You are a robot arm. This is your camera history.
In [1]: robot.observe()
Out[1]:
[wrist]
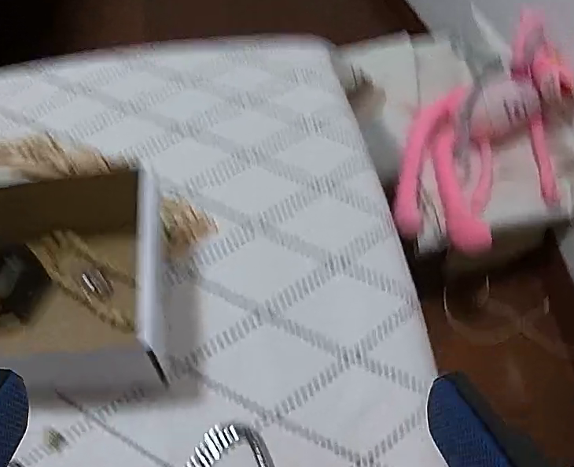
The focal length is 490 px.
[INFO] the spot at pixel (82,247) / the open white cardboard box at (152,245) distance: 3.8 inches
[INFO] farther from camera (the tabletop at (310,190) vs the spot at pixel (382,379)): the tabletop at (310,190)
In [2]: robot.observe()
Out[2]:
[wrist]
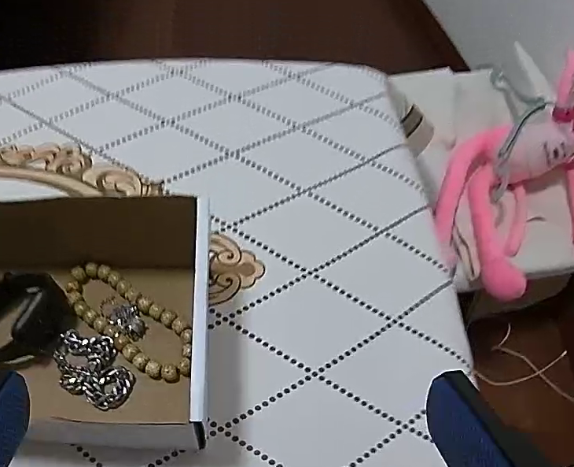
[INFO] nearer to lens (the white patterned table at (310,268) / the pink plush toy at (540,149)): the white patterned table
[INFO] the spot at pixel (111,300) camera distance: 11.2 inches
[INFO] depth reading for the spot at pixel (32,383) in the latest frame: 9.8 inches
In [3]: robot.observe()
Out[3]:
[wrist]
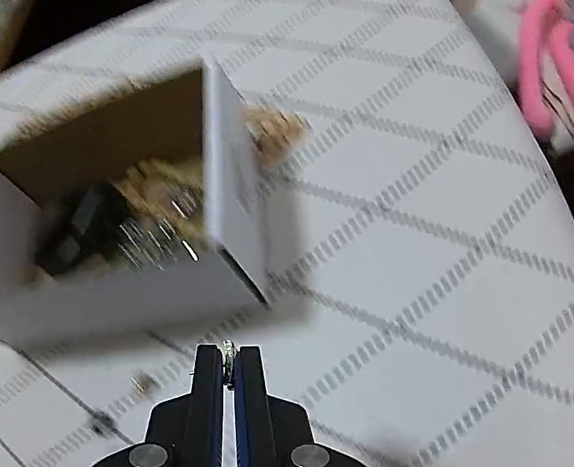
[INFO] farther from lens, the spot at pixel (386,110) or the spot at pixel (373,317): the spot at pixel (386,110)
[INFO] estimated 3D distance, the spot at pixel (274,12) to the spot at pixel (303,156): 6.3 inches
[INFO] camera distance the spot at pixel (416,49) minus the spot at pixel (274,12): -2.5 inches
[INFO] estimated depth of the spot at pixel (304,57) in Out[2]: 47.9 inches
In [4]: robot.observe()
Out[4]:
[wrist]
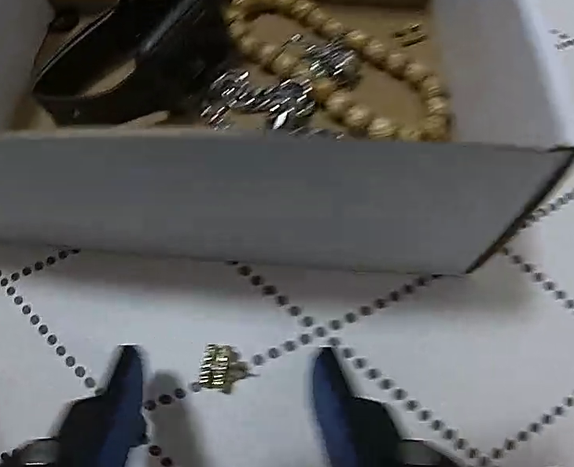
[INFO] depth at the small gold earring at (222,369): 5.3 inches
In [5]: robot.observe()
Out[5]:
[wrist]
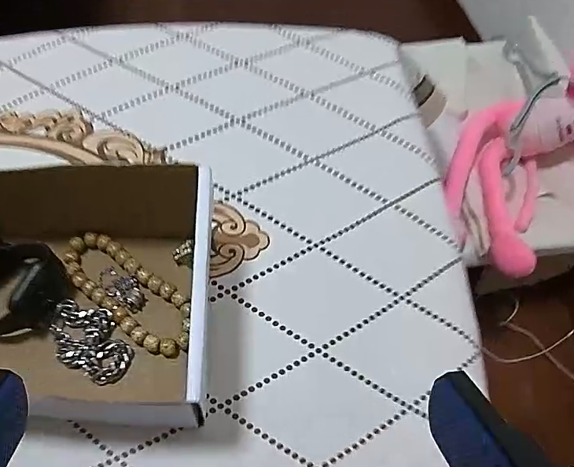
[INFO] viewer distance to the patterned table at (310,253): 12.0 inches
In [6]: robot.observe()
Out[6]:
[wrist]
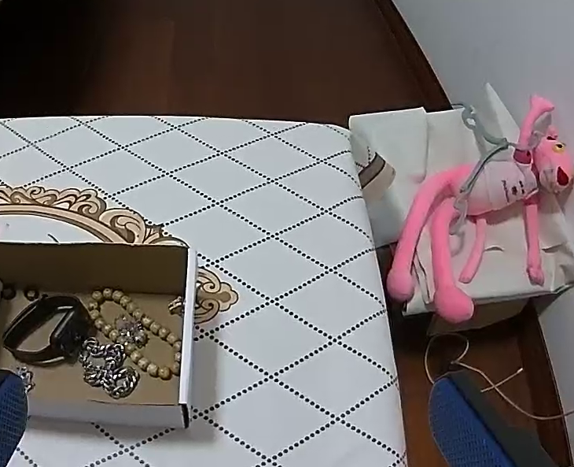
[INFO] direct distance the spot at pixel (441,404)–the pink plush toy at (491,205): 31.3 inches
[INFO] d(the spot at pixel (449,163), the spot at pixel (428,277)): 11.1 inches
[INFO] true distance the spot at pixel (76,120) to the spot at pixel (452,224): 24.6 inches
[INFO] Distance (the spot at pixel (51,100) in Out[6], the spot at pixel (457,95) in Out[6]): 42.7 inches
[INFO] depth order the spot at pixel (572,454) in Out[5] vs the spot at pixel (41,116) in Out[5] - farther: the spot at pixel (572,454) in Out[5]
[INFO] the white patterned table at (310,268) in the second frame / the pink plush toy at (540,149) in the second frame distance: 22.4 inches
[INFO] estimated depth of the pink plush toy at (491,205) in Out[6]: 32.4 inches
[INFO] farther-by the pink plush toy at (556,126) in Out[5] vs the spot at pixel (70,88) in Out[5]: 12.2 inches
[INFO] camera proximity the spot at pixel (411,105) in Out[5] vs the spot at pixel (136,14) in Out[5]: the spot at pixel (411,105) in Out[5]
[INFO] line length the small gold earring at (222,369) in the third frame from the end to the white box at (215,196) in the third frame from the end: 2.1 inches
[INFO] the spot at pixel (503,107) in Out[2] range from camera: 32.6 inches
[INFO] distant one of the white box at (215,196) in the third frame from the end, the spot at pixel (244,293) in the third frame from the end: the spot at pixel (244,293) in the third frame from the end
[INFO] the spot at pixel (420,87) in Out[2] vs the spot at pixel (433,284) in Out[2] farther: the spot at pixel (420,87) in Out[2]
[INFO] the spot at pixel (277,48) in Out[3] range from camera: 13.9 inches
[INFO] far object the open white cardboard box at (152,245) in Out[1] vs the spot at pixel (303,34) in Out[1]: the spot at pixel (303,34) in Out[1]
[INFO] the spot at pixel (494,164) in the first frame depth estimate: 30.0 inches
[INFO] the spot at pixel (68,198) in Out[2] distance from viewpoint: 9.6 inches
